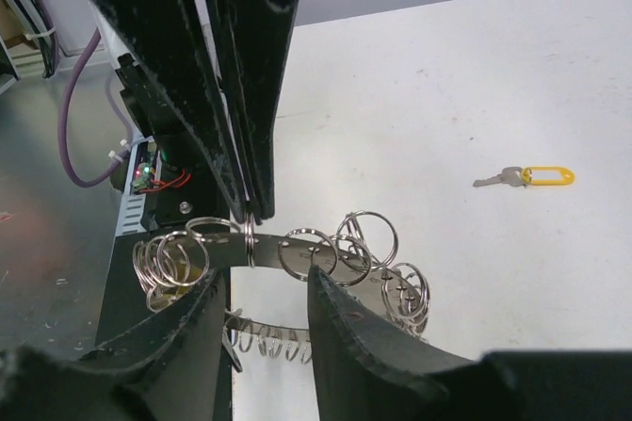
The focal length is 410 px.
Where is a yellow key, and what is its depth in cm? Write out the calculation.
Pixel: (533, 179)
Edges: (521, 176), (574, 176)
Apparent span = 574 - 521 = 53 px
Physical span ~ 5.0 cm
Distance = focal length * physical span / apparent span = 410 * 5.0 / 53 = 38.7 cm
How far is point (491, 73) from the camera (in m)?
0.500
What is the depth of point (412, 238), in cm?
38.4
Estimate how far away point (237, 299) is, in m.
0.376
